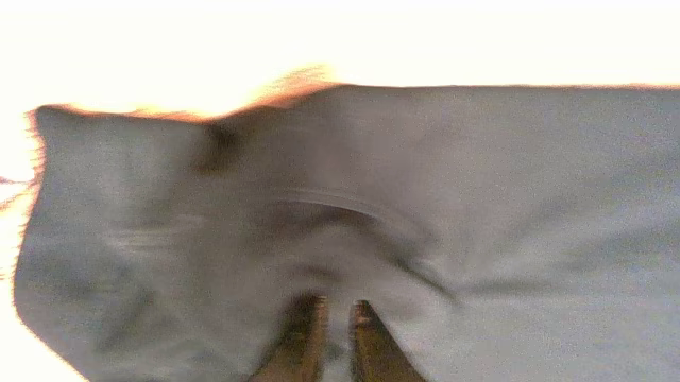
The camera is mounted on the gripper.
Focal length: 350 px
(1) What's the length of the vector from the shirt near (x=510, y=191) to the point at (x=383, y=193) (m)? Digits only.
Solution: 0.075
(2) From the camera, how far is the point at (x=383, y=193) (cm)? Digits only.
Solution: 20.5
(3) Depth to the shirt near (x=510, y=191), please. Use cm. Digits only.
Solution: 20.2
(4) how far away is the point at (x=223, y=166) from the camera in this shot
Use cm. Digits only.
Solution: 20.2
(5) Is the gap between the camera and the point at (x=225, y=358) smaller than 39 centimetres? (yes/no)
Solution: yes
